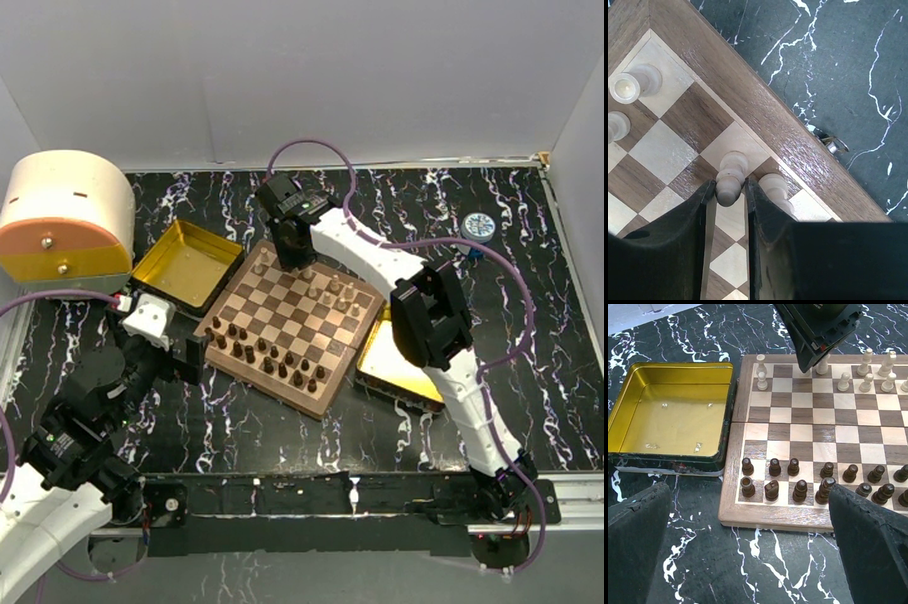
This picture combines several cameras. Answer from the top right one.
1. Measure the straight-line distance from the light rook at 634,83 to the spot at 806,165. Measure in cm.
Approx. 10.5 centimeters
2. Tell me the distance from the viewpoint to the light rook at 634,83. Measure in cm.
Approx. 11.4 centimeters
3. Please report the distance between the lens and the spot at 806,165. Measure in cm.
Approx. 16.7 centimeters
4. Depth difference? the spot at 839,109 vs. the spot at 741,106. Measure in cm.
Approx. 3.0 centimeters
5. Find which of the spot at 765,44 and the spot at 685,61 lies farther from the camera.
The spot at 765,44
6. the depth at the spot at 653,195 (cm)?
Approx. 16.8 centimeters
